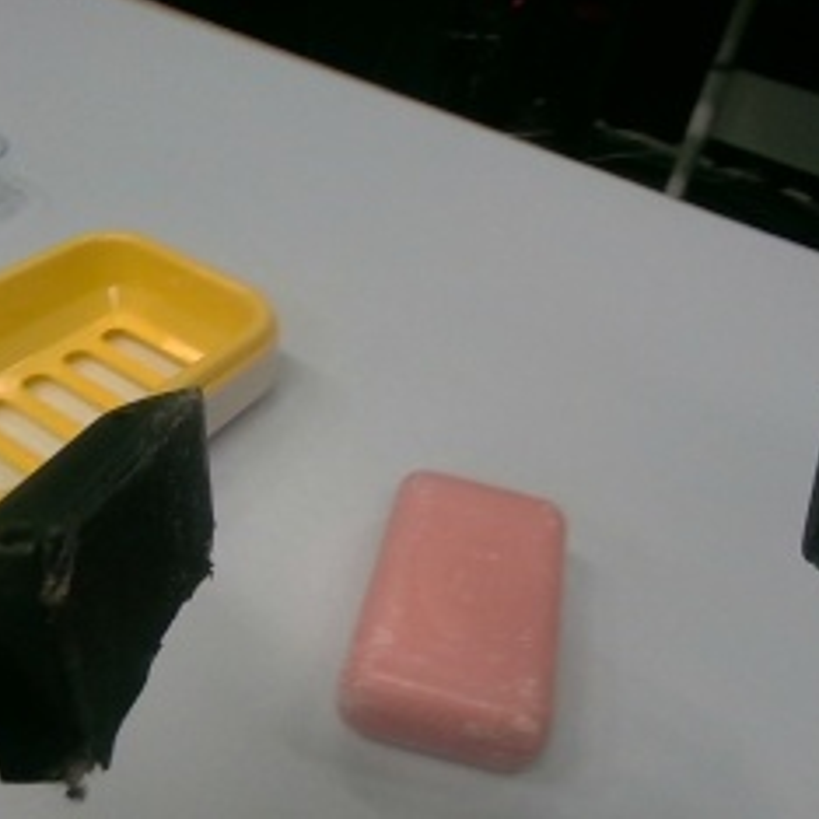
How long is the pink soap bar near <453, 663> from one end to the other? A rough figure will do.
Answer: ~73 mm.
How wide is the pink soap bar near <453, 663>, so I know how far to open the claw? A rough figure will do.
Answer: ~50 mm.
